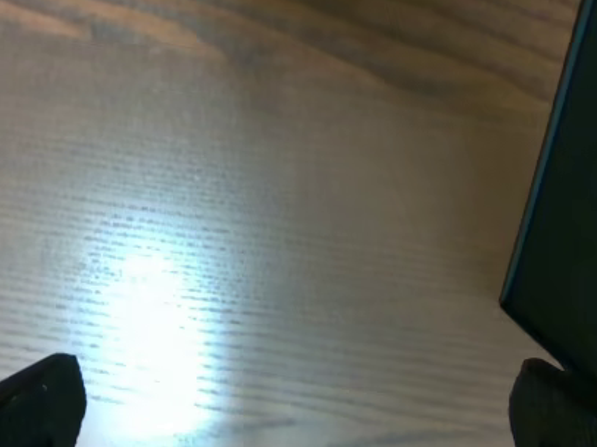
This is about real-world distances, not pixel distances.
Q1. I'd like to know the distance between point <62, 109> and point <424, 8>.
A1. Close to 6.6 inches.

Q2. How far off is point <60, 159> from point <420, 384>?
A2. My estimate is 8.5 inches.

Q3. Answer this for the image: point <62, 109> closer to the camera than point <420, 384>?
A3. yes

